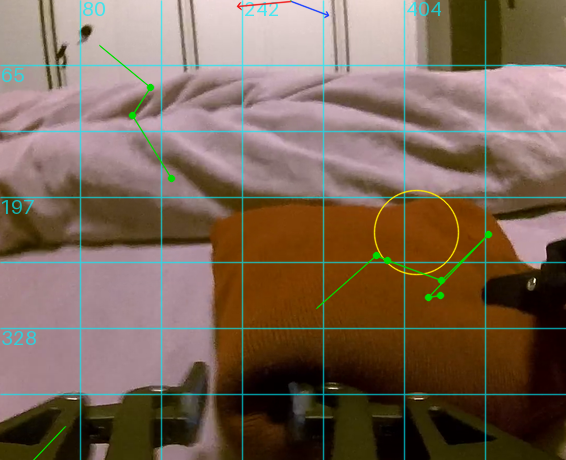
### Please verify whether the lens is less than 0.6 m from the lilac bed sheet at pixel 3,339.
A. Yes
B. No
A

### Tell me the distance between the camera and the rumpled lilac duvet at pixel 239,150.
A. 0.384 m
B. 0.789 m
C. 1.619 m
A

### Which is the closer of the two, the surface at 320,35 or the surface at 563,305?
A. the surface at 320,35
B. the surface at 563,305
B

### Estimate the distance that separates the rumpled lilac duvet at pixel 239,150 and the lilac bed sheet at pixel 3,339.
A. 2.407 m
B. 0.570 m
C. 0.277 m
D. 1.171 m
C

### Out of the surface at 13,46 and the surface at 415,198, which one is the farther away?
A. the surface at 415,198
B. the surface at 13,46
B

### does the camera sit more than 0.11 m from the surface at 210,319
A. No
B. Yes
B

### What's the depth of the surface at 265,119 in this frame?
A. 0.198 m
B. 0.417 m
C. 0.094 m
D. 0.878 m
B

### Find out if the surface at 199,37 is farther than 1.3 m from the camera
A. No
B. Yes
B

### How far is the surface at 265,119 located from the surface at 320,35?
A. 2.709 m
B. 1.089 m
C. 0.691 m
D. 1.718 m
D

